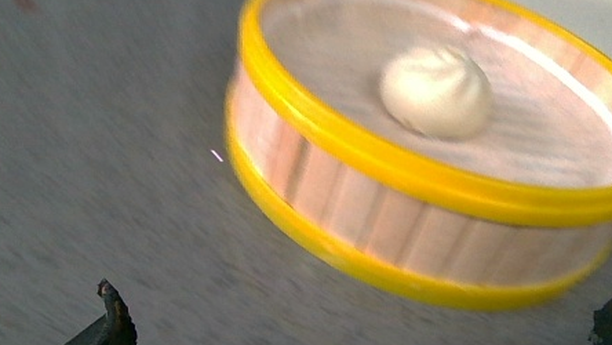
Check whether the wooden steamer basket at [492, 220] sits less than 4.7 centimeters away from the jaw tips. (yes/no)
No
